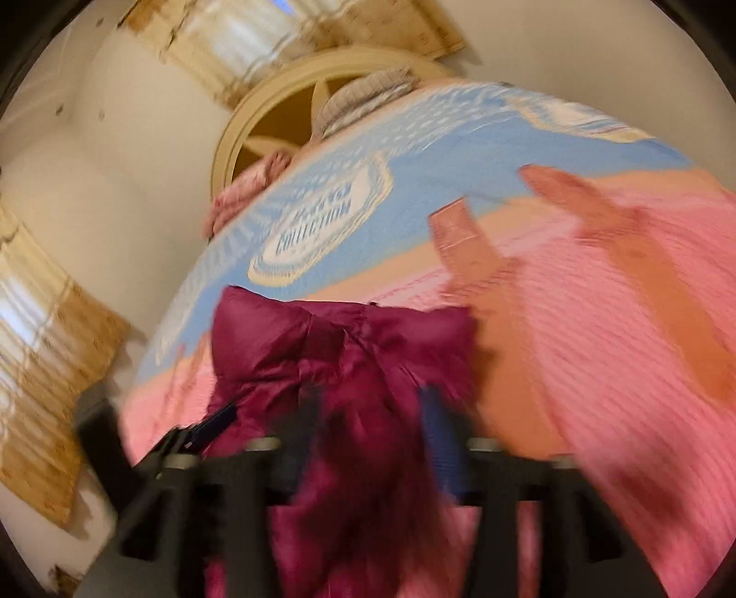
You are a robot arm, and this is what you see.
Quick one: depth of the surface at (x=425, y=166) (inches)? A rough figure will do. 14 inches
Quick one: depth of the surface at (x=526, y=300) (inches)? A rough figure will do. 6 inches
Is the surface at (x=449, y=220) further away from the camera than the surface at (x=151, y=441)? Nope
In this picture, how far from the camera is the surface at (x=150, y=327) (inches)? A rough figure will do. 64 inches
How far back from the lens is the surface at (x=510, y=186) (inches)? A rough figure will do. 9 inches
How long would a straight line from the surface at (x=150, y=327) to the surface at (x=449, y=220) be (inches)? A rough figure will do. 86 inches
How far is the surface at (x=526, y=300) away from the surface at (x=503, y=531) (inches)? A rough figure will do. 6 inches
